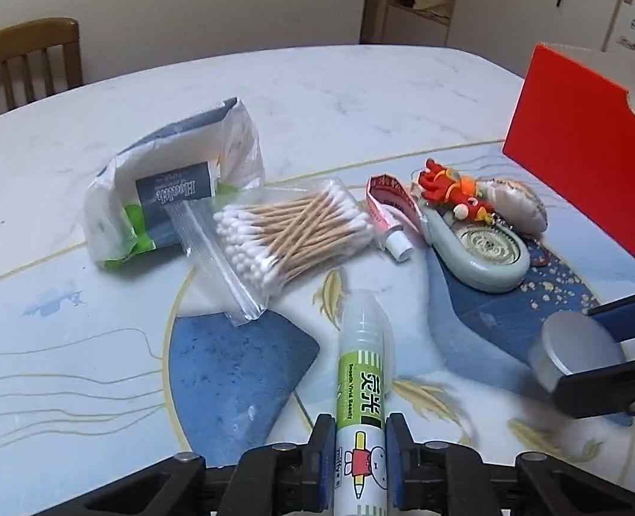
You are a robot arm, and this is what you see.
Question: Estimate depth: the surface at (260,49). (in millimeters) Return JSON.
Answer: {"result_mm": 1197}

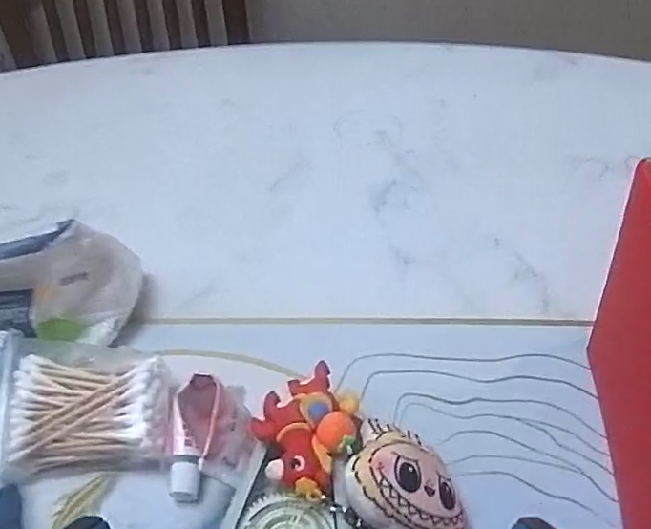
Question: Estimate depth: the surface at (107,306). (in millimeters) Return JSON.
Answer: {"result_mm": 333}

